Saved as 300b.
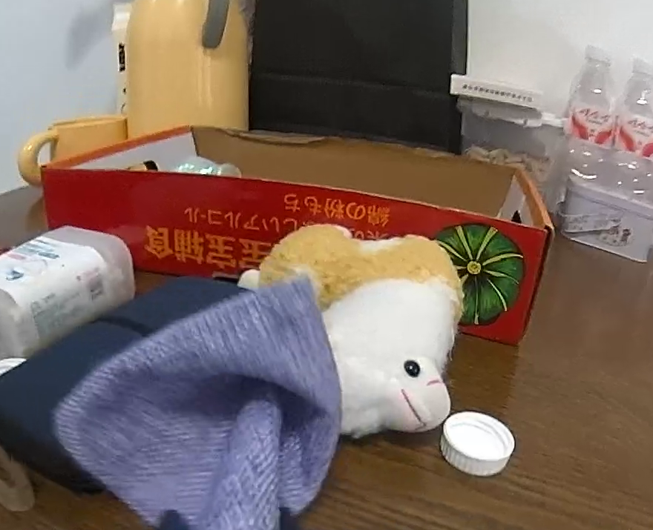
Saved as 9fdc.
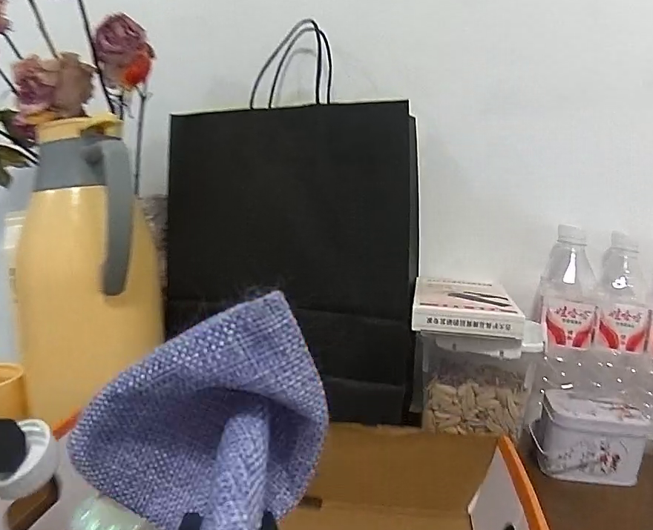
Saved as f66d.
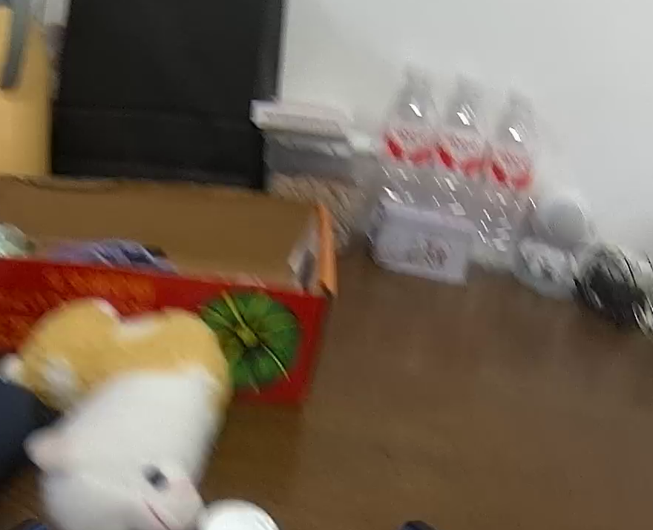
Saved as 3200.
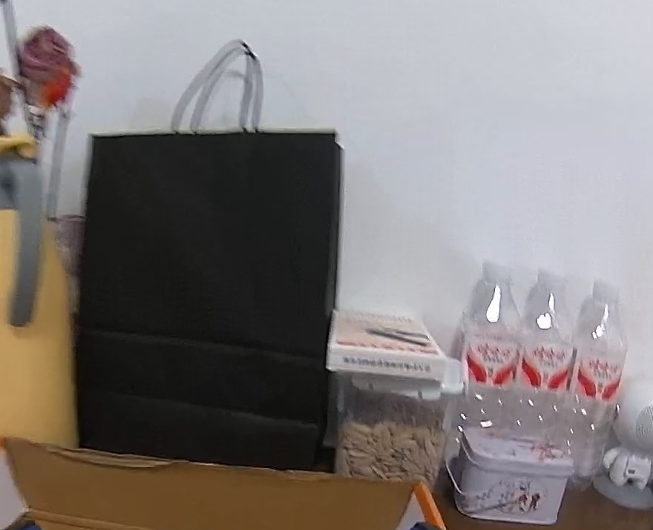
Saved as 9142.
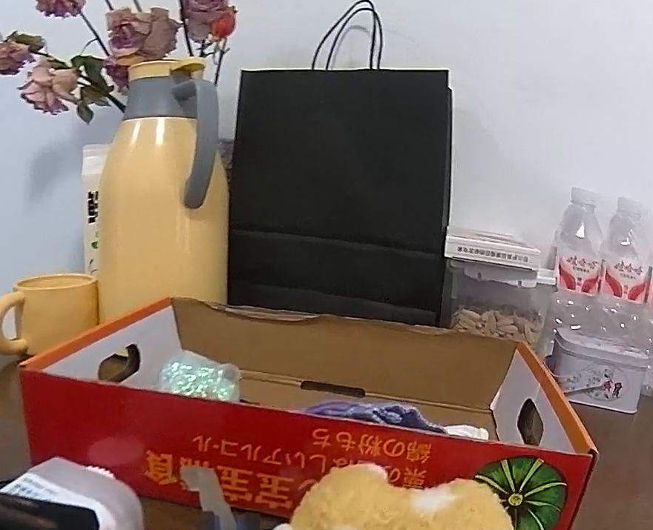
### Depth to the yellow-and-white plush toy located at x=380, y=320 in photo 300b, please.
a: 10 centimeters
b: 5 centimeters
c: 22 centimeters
c

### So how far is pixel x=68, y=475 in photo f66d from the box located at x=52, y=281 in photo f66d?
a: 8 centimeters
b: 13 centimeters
b

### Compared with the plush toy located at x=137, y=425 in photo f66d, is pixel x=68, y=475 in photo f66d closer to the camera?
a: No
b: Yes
b

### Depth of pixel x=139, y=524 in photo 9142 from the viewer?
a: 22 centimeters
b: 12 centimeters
a

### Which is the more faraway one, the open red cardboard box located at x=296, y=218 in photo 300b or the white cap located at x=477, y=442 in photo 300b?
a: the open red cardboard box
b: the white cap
a

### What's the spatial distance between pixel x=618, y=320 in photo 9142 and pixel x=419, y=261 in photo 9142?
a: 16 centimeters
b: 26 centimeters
b

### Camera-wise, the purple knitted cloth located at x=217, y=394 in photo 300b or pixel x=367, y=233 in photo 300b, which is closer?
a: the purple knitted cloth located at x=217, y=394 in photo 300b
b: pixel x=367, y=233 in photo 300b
a

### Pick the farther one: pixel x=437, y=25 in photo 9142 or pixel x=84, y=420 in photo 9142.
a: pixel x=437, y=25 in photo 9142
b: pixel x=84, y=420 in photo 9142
a

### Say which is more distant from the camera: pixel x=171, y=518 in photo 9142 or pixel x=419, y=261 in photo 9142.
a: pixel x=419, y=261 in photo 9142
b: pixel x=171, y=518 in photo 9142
a

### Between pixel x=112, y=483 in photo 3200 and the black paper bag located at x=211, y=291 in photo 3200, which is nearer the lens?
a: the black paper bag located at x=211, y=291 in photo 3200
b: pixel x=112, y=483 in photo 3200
b

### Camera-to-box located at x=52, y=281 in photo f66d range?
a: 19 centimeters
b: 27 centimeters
b

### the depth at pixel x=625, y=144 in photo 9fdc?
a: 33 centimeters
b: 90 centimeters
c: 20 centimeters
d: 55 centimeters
d

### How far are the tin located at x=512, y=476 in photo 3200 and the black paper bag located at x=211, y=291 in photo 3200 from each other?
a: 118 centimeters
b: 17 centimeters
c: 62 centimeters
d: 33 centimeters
d

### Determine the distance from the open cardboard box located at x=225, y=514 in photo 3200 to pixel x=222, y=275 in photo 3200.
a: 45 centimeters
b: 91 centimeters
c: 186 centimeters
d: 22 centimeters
d

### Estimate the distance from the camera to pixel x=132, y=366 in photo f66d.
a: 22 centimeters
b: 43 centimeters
a

